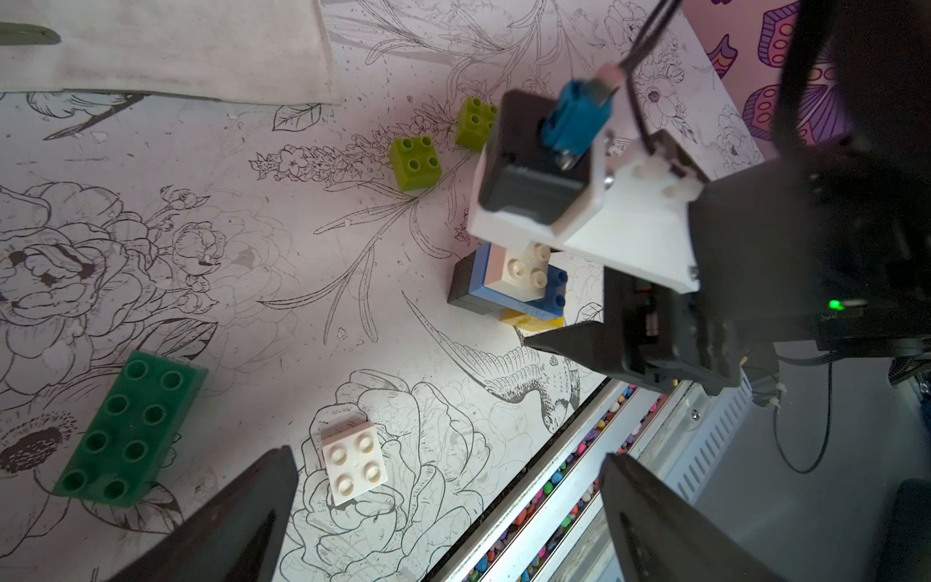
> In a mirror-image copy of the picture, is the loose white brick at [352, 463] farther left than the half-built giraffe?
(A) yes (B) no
B
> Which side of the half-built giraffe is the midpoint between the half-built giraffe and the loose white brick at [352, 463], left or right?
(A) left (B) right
A
